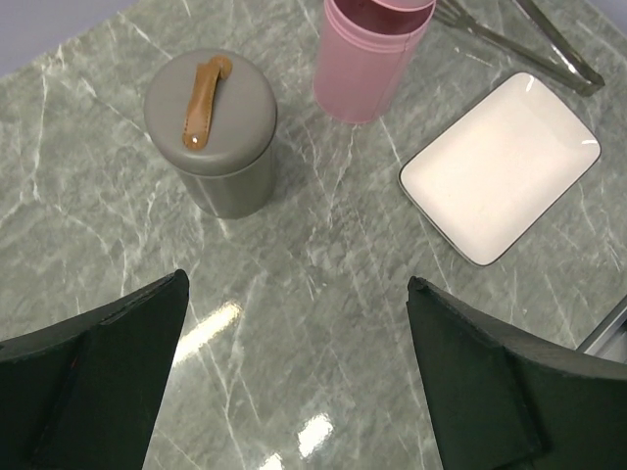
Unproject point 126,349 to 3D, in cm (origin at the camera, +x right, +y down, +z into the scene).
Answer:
(-5.0, 3.0, 10.2)

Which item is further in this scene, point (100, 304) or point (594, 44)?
point (594, 44)

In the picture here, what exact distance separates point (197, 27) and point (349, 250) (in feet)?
1.174

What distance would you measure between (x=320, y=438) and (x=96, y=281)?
0.300 m

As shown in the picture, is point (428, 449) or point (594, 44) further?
point (594, 44)

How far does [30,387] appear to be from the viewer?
0.224ft

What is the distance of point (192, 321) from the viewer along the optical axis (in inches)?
16.67

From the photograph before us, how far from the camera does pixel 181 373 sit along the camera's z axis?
411 mm

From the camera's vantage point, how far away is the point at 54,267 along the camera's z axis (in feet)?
1.387

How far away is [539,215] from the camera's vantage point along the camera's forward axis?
456mm

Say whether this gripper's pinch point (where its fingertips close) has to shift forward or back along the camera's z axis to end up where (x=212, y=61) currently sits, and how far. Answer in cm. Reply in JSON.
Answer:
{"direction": "forward", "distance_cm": 15.5}

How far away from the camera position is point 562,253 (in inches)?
18.98

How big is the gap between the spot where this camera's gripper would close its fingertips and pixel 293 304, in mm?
295

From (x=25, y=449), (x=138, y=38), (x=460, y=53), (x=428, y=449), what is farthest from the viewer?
(x=460, y=53)

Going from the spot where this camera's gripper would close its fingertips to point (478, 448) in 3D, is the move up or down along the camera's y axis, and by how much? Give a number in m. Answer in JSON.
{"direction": "down", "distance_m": 0.030}

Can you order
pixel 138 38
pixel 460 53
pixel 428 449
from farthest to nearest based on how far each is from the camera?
pixel 460 53, pixel 138 38, pixel 428 449

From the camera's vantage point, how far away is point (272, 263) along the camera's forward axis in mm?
446

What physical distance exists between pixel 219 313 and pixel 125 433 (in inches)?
13.05

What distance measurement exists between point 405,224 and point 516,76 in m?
0.251

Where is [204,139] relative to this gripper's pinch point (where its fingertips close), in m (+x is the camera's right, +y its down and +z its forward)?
(-0.078, -0.094, 0.149)

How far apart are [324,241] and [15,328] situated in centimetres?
34.9

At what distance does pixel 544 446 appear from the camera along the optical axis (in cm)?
6.4

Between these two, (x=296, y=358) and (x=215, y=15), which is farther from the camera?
(x=215, y=15)

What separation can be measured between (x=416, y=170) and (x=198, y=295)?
29.2cm

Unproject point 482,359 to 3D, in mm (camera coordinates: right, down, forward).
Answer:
(37, 27, 83)

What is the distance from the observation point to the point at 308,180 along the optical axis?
472 mm

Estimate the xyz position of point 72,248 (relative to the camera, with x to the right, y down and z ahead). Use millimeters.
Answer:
(-270, 12, 429)
